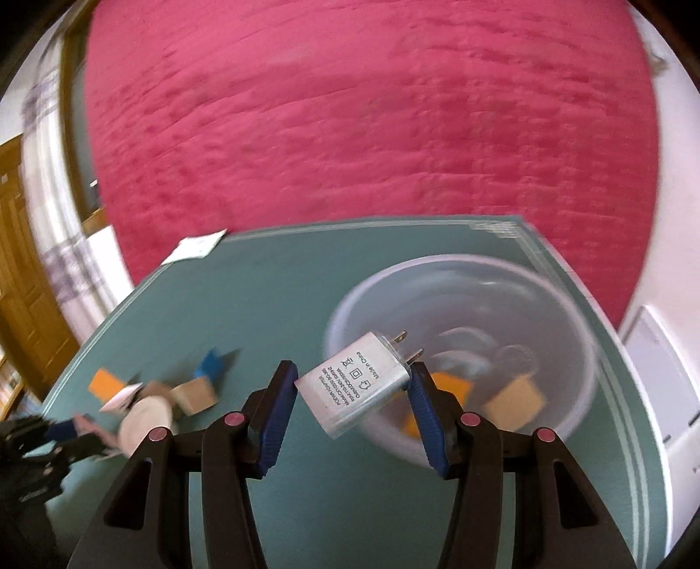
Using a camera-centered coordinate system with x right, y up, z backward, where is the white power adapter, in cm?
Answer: (0.2, -3.7, -10.8)
